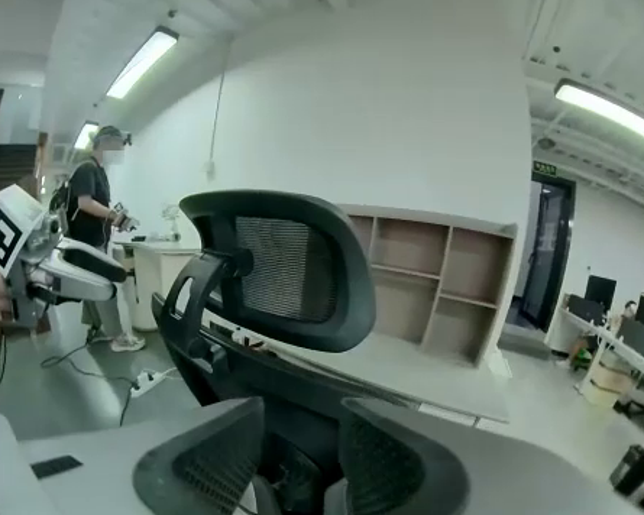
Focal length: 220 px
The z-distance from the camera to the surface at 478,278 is 882 millimetres.
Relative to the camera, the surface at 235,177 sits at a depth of 1539 millimetres.
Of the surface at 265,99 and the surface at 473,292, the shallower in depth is the surface at 473,292.
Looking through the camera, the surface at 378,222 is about 1067 millimetres away.
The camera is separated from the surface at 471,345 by 891 millimetres.
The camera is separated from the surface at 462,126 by 914 millimetres.
